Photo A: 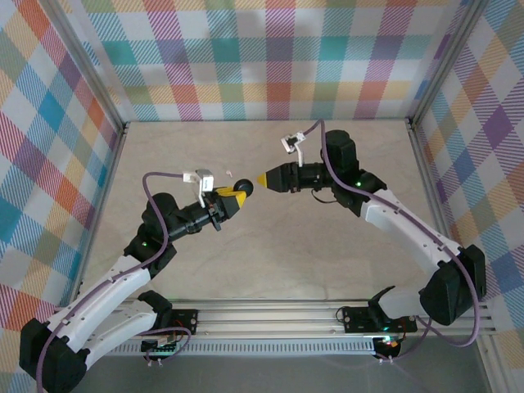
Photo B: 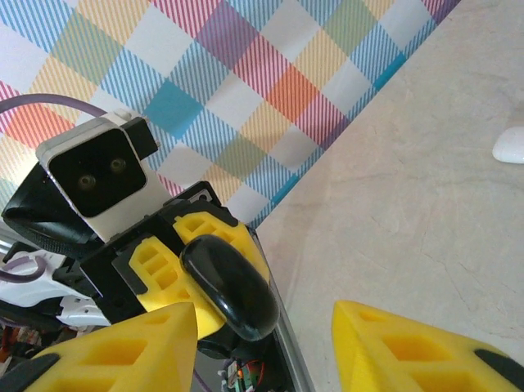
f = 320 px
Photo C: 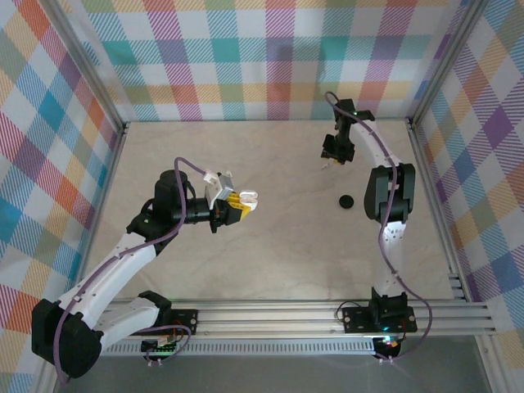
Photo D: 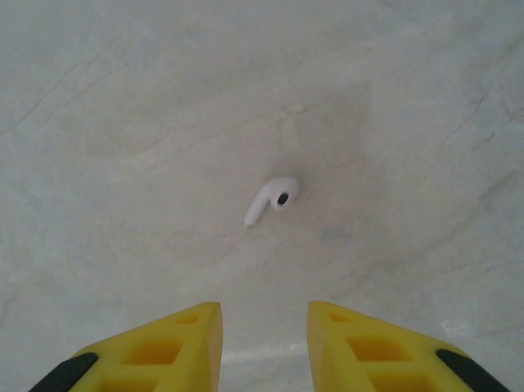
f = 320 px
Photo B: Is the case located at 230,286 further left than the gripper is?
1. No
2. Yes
2.

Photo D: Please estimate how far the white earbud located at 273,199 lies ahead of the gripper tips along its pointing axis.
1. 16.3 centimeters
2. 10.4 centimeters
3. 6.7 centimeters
3.

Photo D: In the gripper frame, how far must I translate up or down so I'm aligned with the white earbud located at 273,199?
0.5 centimeters up.

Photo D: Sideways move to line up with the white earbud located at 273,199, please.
0.5 centimeters right.

